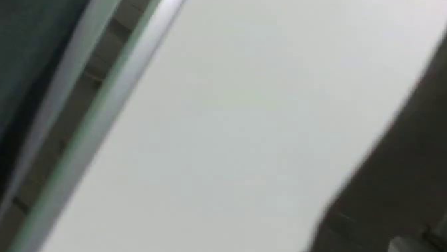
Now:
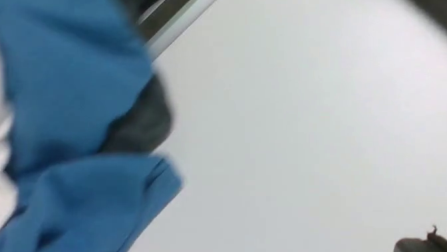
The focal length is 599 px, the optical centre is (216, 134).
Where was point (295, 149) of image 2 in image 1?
out of view
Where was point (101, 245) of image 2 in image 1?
out of view
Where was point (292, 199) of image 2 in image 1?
out of view
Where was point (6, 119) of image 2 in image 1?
out of view
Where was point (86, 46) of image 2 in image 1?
out of view
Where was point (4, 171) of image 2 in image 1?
out of view
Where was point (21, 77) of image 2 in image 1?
out of view
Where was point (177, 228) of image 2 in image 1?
out of view
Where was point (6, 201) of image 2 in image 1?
out of view
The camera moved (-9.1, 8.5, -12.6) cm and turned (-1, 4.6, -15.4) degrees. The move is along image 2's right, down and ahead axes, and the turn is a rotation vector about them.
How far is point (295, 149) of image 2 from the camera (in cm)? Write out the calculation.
In image 1: out of view, so can't triangulate
Depth by eye ≈ 31.4 cm
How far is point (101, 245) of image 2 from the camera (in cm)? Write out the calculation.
In image 1: out of view, so can't triangulate
Depth by eye ≈ 31.6 cm
